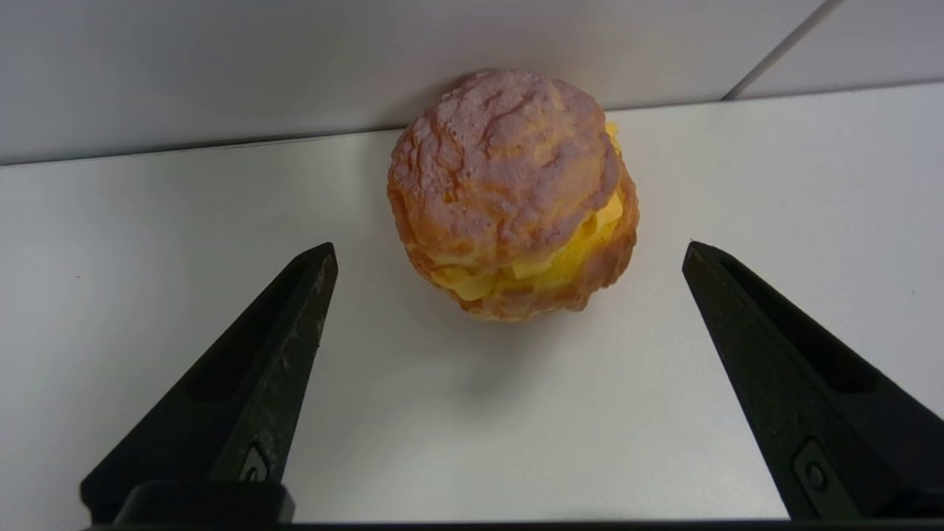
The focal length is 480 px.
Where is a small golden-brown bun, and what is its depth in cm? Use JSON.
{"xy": [506, 178], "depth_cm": 12.3}
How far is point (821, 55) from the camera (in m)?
0.154
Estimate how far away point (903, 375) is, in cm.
16.8
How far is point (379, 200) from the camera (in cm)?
18.6
